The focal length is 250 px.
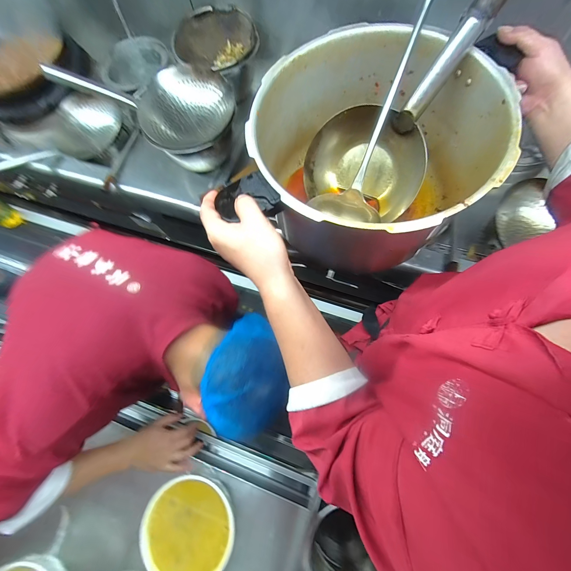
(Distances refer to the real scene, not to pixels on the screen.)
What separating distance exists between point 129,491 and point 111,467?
149 millimetres

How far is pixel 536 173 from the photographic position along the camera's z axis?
845 mm

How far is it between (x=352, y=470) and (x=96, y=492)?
2.190ft

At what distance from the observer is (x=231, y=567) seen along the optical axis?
0.53 m

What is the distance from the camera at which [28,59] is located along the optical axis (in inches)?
44.70

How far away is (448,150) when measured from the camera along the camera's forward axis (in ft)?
1.48

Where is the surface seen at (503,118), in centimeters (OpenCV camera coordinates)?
(28.5, -21.9, 33.3)

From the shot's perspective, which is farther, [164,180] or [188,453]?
[164,180]

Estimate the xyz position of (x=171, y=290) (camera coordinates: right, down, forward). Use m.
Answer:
(-0.222, 0.010, 0.496)

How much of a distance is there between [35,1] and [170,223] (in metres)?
1.06

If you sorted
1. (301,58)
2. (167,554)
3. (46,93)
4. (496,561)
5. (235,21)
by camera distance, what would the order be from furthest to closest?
(46,93) > (235,21) > (167,554) > (301,58) > (496,561)

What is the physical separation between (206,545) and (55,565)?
32.5 centimetres

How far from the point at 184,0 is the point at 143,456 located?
1656 millimetres

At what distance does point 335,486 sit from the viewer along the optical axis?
279 millimetres

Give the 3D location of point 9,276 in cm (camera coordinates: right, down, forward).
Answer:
(-199.0, -6.5, 183.1)

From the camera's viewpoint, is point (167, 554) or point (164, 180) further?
point (164, 180)

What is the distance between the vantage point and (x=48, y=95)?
3.606ft

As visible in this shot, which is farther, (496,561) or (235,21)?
(235,21)

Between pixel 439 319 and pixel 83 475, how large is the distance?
2.268ft

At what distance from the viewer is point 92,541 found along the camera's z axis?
583 mm

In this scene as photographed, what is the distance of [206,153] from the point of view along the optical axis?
82.0 centimetres

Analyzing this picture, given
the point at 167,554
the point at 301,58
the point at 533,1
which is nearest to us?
the point at 301,58

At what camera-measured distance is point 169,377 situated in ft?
1.55
